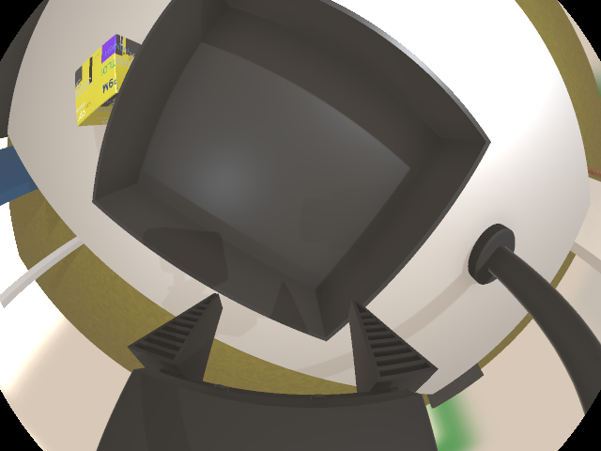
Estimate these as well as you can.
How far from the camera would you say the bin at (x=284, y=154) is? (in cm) About 18.1 cm from the camera.
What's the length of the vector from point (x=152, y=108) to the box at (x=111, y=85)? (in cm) 5.0 cm or so.
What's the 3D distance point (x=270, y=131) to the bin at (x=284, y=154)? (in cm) Around 2.4 cm.
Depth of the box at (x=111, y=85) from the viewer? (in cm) 9.9 cm.
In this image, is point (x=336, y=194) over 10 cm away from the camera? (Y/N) Y
